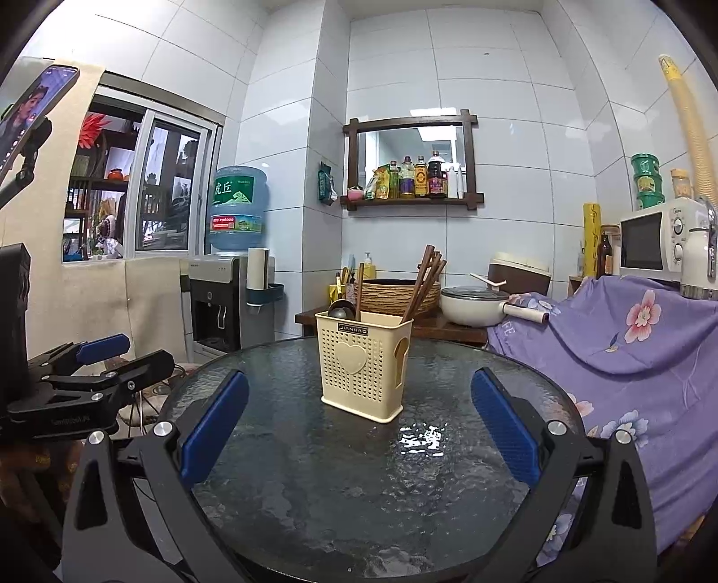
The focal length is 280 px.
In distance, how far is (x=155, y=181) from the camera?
0.963 metres

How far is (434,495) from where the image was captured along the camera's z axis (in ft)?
0.756

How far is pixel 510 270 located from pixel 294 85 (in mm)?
1426

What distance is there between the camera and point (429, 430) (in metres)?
0.363

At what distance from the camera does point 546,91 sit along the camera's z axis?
1026mm

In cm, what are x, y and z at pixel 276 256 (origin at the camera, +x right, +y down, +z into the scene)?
(-39.3, -15.8, 128.2)

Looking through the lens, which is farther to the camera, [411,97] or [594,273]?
[411,97]

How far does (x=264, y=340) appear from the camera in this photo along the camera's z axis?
49.14 inches

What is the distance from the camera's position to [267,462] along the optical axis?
280mm

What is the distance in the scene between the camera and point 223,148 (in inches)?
49.61

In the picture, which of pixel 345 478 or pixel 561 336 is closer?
pixel 345 478

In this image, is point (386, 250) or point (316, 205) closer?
point (316, 205)

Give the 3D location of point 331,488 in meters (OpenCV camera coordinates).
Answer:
(-0.029, 0.219, 0.246)

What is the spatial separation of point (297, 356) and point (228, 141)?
51.61 inches

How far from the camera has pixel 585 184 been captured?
3.418 feet

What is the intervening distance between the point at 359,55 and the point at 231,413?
7.036 ft

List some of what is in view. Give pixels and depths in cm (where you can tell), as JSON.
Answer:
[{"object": "white pot", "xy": [471, 305], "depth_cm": 93.3}, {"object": "holder", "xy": [362, 368], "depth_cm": 39.5}, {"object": "purple floral cloth", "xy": [628, 341]}]

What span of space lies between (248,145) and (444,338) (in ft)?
4.580
